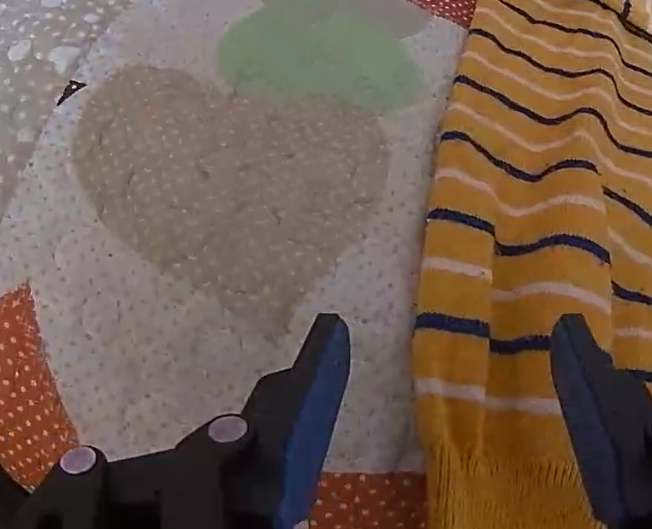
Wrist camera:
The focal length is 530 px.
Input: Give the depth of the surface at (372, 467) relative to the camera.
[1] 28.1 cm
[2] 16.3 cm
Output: [2]
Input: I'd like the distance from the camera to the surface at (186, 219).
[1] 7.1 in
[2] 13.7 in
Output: [1]
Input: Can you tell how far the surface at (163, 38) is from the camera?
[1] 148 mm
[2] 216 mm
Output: [2]
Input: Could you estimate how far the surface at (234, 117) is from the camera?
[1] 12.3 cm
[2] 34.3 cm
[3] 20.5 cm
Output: [3]
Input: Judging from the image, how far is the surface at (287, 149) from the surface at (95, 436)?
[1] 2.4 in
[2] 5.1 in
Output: [2]
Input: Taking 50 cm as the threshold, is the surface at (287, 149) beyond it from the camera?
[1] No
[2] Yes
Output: [1]
